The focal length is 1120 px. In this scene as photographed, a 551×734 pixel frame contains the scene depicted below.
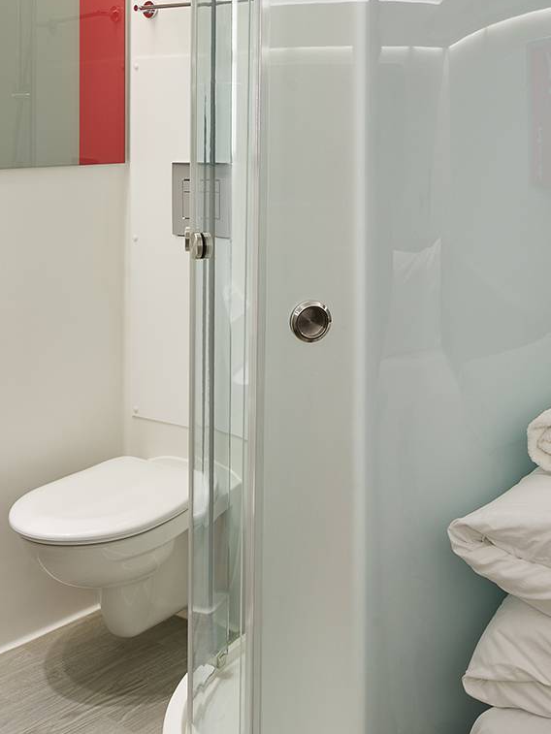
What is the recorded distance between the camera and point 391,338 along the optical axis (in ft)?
5.83

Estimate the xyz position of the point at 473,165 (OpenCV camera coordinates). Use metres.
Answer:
(0.33, -0.34, 1.83)

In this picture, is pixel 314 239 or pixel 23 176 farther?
pixel 23 176

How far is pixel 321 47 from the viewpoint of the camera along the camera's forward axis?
64.8 inches

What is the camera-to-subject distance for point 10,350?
3134mm

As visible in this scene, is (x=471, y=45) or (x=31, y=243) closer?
(x=471, y=45)

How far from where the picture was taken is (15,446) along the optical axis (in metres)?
3.19

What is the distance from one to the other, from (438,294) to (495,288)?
14 centimetres

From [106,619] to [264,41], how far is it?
1891 millimetres

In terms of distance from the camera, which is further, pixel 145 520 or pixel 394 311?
pixel 145 520

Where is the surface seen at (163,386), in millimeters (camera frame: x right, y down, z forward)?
(-330, 53, 3332)

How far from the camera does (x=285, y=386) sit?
1729 mm

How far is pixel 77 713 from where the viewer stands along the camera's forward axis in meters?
2.91

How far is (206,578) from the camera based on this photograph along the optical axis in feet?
7.87

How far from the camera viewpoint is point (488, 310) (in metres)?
1.90

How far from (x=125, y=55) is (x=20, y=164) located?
0.49 metres

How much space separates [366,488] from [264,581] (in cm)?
22

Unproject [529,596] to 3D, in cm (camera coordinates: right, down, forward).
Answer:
(39, 35, 172)

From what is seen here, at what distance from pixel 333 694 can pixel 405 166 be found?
0.86 meters

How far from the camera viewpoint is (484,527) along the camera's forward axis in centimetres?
177

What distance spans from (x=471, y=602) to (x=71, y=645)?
5.37 ft
